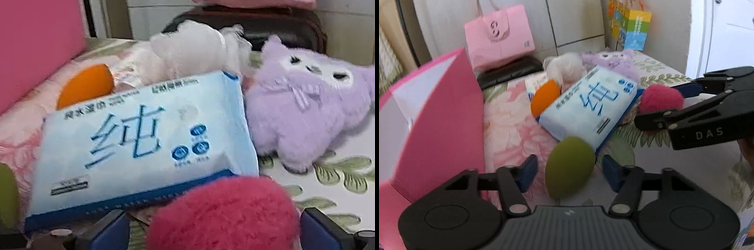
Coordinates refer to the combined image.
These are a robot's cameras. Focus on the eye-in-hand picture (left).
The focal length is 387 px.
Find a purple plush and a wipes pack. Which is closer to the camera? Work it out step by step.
Purple plush: pixel (311, 99), depth ≈ 21.4 cm
Wipes pack: pixel (146, 142), depth ≈ 19.1 cm
Compare the depths: 19.1 < 21.4
Answer: wipes pack
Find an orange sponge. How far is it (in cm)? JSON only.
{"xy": [87, 84], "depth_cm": 23.3}
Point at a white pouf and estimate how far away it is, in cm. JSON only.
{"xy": [197, 48], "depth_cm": 25.6}
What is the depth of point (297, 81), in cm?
22.7
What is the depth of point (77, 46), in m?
0.376
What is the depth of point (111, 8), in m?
1.252
